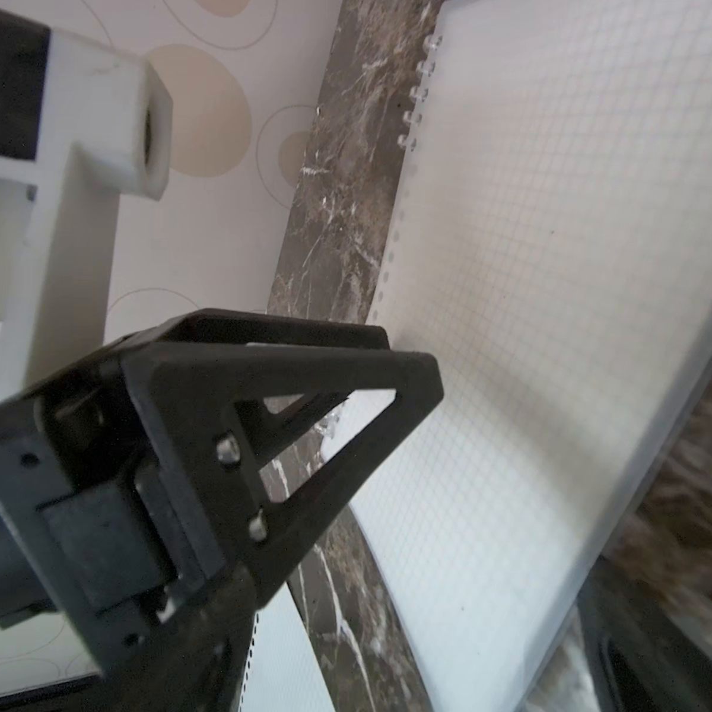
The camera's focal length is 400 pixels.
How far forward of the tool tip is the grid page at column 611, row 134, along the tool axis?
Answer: 0.060 metres more.
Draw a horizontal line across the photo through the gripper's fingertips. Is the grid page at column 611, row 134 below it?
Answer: No.
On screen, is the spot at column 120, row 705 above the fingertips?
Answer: No.
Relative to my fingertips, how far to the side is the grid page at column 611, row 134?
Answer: 0.053 metres to the right to line up with the grid page at column 611, row 134.
